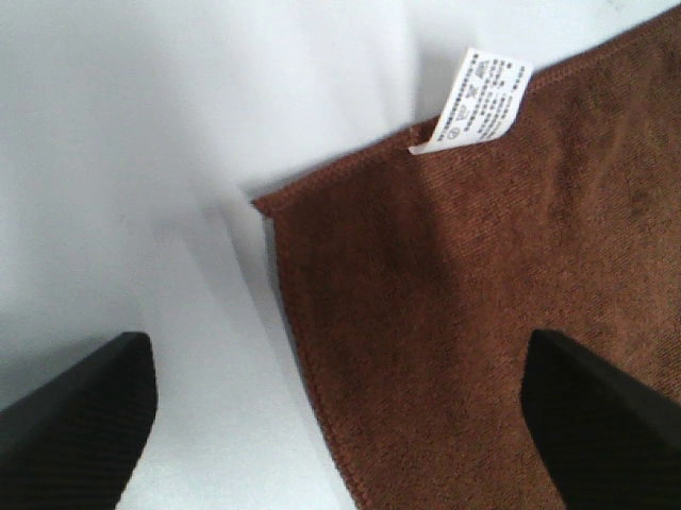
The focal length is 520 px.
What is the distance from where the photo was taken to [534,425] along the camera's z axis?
0.116m

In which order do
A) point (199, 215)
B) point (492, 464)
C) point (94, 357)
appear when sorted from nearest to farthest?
point (94, 357) → point (199, 215) → point (492, 464)

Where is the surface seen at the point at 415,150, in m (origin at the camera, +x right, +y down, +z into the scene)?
(0.022, -0.024, 0.151)

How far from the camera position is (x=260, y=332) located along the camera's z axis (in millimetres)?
135

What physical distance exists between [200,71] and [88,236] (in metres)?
0.046

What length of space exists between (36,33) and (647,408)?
0.137 metres

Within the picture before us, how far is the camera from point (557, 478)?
0.107m

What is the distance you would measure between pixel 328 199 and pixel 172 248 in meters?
0.042

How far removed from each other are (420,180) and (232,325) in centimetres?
6.7

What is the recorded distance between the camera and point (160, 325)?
0.411 ft

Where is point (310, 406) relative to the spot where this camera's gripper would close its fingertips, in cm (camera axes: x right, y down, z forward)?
(-0.8, 1.5, 2.1)

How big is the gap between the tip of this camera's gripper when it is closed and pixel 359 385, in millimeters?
29

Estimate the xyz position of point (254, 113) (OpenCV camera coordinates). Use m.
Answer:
(-0.021, -0.030, 0.133)

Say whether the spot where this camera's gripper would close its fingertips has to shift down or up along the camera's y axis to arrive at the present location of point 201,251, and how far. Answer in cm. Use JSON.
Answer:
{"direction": "up", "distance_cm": 2.7}

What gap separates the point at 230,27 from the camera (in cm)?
13.0

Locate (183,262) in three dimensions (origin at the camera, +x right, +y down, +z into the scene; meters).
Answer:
(-0.037, 0.007, 0.127)

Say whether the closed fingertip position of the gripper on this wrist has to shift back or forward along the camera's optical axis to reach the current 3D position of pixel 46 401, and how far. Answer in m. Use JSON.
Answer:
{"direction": "back", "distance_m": 0.034}

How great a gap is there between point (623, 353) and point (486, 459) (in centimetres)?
6.5

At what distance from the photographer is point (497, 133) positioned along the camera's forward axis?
0.161 metres

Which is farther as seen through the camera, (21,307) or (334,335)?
(334,335)

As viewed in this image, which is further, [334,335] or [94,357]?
[334,335]

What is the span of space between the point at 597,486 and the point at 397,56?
4.45 inches

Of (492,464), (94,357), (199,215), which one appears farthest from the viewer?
(492,464)

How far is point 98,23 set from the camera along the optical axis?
0.118 metres

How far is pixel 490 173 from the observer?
162 mm

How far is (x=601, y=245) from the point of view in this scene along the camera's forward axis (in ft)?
0.595

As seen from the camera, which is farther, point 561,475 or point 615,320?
point 615,320
